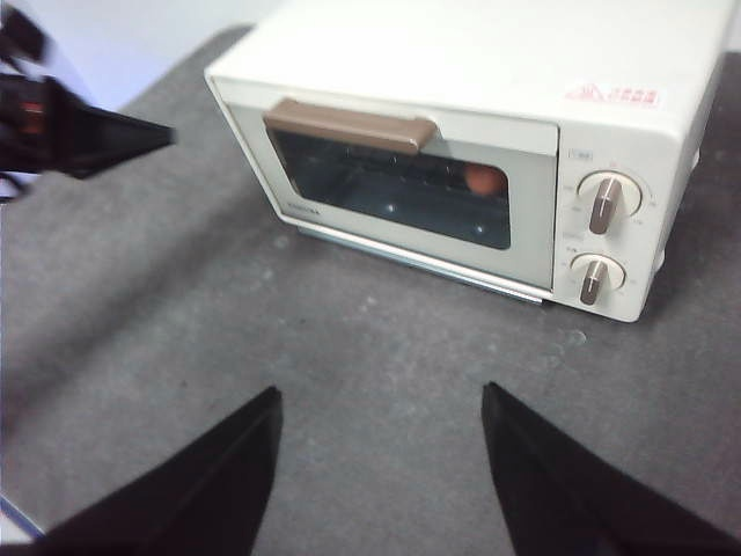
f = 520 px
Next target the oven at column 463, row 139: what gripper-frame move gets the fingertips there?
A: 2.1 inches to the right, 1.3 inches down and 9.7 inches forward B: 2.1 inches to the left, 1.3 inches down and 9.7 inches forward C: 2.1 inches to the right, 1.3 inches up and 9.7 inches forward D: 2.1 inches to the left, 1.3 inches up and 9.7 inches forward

C

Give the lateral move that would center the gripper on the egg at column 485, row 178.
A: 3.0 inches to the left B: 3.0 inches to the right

B

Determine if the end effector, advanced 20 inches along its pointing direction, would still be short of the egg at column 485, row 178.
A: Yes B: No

B

